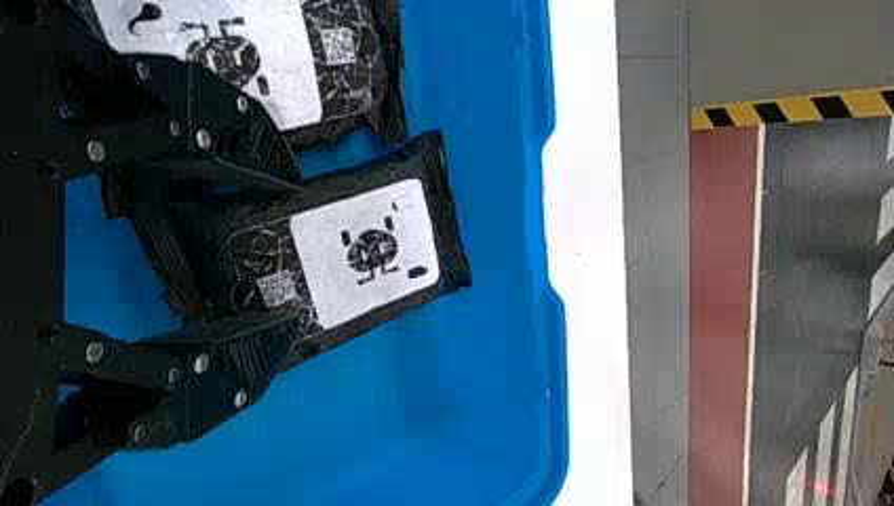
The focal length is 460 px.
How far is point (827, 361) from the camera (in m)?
4.26
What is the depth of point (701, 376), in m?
2.45
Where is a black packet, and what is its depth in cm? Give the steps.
Pixel: (336, 254)
Opposite edges: (173, 288), (457, 227)
Size in pixels = √((457 − 173)² + (288 − 227)²) = 290 px
Actual size ≈ 13.0 cm
Distance from the camera = focal length × actual size / size in pixels = 460 × 13.0 / 290 = 20.6 cm
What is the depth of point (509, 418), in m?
0.27
